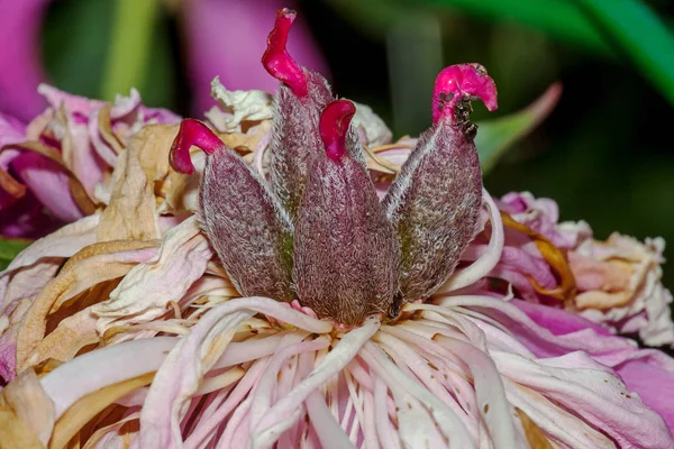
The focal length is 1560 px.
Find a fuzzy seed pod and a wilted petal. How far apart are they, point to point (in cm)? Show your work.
Fuzzy seed pod: at (343, 232), depth ≈ 17.2 cm
Wilted petal: at (75, 284), depth ≈ 18.2 cm
Offset in the image plane ≈ 3.2 cm
Depth offset = 18.2 - 17.2 = 1.0 cm
Total distance = √(offset in the image plane² + depth offset²) = √(3.2² + 1.0²) = 3.4 cm
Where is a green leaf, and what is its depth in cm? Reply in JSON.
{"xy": [512, 128], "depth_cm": 23.0}
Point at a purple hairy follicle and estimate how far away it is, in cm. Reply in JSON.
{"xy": [439, 185], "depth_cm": 17.6}
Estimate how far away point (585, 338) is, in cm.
19.6
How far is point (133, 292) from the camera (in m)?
0.178
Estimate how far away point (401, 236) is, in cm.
18.0
